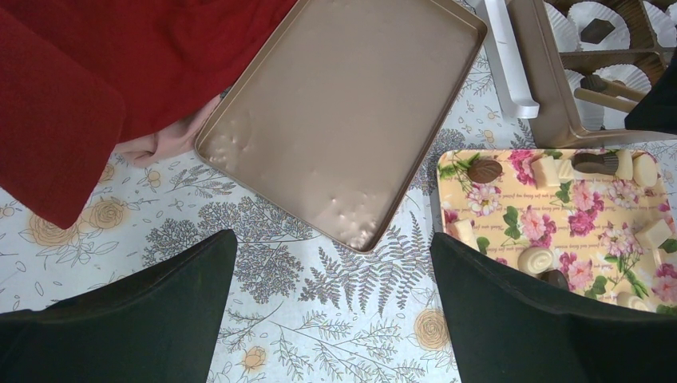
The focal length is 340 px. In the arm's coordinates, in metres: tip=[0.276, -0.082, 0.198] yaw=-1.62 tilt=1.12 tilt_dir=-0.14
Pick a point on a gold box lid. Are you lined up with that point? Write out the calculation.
Gold box lid: at (343, 120)
Where the gripper would land, going straight down: (302, 259)
Error right in the picture ~ 0.039 m
Error up in the picture ~ 0.148 m
Picture right, in the arm's axes = (cos(yaw), sin(yaw)) = (cos(-1.62), sin(-1.62)) = (-0.049, -0.999)
Picture up, in the arm's axes = (-sin(yaw), cos(yaw)) = (0.999, -0.049)
Move = error right * picture right + error up * picture up = 0.039 * (-0.049, -0.999) + 0.148 * (0.999, -0.049) = (0.146, -0.046) m
Target = tip + move = (0.276, -0.082) + (0.146, -0.046) = (0.422, -0.128) m
Length of the move = sqrt(0.146**2 + (-0.046)**2) = 0.153 m
Lined up (within 0.02 m)? 0.153 >= 0.02, so no
